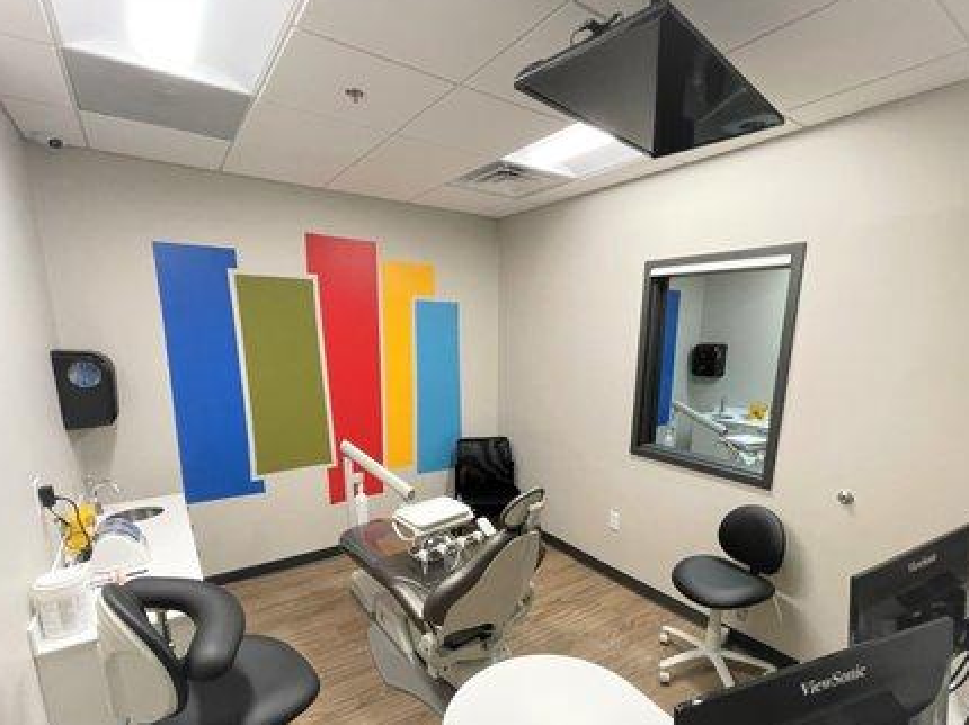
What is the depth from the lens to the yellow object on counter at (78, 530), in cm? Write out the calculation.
Edge pixels: (87, 502), (75, 559)
Real span across the line of sight ~ 23.7 cm
Apparent span = sqrt((87 - 75)**2 + (559 - 502)**2) = 58 px
Focal length ~ 490 px
Depth = focal length * real span / apparent span = 490 * 23.7 / 58 = 200.2 cm
